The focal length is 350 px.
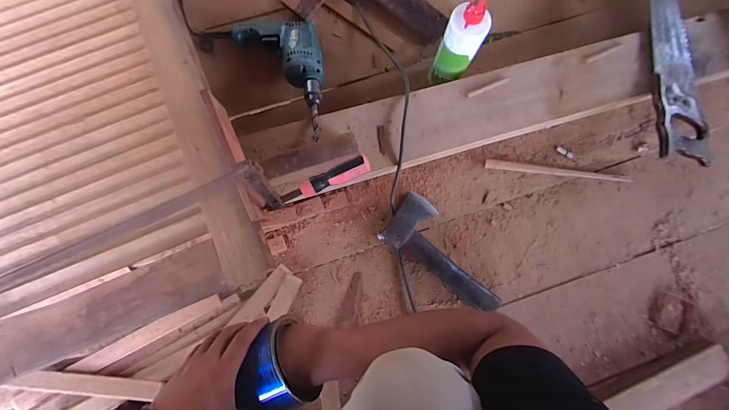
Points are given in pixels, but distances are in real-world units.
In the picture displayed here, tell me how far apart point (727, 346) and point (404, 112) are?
0.80 metres

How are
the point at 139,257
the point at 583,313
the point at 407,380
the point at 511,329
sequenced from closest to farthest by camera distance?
the point at 407,380, the point at 511,329, the point at 139,257, the point at 583,313

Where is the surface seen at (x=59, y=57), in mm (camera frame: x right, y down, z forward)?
(-474, -230, 540)

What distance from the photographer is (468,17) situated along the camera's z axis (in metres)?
0.53

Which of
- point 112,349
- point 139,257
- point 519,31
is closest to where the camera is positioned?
point 139,257

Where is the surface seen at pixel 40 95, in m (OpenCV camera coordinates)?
(-0.493, -0.167, 0.529)

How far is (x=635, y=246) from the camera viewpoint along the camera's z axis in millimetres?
705

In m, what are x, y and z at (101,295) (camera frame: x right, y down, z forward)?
(-0.348, 0.120, 0.460)

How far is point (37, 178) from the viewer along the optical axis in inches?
19.81

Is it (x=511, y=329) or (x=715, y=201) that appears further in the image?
(x=715, y=201)

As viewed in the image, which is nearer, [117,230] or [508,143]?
[117,230]

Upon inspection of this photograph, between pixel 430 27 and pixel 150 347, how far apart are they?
2.691 feet

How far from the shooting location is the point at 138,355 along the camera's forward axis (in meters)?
0.61

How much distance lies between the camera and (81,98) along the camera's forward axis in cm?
53.1

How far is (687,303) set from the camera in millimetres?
698

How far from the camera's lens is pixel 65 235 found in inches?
19.34

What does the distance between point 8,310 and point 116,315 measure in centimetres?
16.7

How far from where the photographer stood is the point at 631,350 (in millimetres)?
686

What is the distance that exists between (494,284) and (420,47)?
51.8 centimetres

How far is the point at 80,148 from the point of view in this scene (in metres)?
0.51

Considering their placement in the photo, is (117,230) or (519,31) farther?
(519,31)

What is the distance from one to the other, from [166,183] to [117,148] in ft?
0.32

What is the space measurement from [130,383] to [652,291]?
1008 mm
